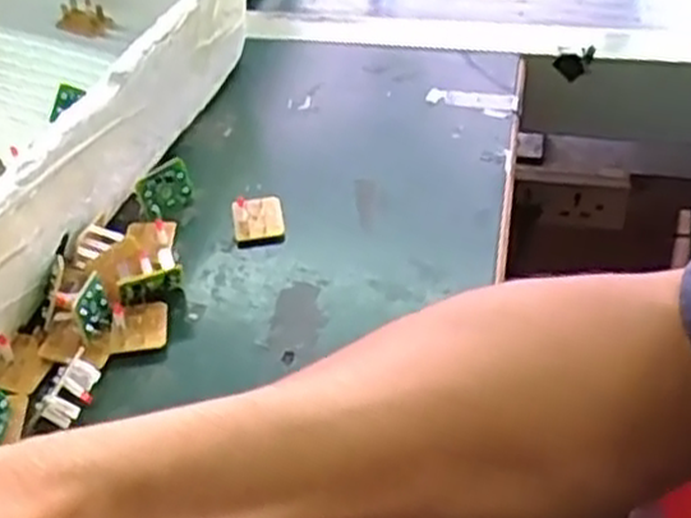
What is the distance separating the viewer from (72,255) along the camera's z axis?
408mm

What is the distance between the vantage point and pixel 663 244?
89.3cm

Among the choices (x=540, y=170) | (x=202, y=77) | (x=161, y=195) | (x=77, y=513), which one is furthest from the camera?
(x=540, y=170)

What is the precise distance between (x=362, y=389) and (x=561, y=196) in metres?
0.642

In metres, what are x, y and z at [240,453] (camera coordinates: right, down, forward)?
(-0.025, 0.046, 0.209)

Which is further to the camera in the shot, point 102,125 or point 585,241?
point 585,241

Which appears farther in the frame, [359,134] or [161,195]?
[359,134]

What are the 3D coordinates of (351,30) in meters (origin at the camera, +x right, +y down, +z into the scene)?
(0.004, -0.159, 0.610)

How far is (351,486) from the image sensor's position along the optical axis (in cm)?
22.8

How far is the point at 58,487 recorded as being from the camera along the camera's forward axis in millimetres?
179

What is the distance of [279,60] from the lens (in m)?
0.554

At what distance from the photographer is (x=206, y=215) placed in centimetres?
46.1

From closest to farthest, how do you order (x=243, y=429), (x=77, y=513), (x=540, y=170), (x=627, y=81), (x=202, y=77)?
1. (x=77, y=513)
2. (x=243, y=429)
3. (x=202, y=77)
4. (x=627, y=81)
5. (x=540, y=170)

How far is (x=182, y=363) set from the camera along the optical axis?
1.262ft

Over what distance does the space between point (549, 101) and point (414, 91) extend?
0.317ft

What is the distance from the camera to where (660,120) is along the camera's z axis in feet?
1.861

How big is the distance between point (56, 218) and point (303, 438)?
22.0 cm

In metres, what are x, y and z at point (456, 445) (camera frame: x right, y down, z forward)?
(0.030, 0.051, 0.245)

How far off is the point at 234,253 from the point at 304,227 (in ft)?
0.156

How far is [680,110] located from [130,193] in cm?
34.5

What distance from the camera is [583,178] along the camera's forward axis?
2.709 ft

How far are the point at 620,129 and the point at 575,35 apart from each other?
68mm
